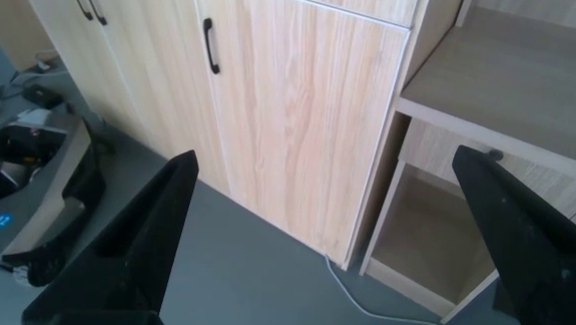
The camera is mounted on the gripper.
The cabinet located at [305, 107] is at a depth of 0.673 m.
Along the camera's viewing axis, point [421, 135] is 0.572 m out.
From the viewpoint of this photo, point [291, 120] is 0.718 m away.
The range from the camera to point [155, 141] is 1.190 m.
The direct distance between point [519, 102] and the cabinet located at [305, 107] works out to 0.371 m.
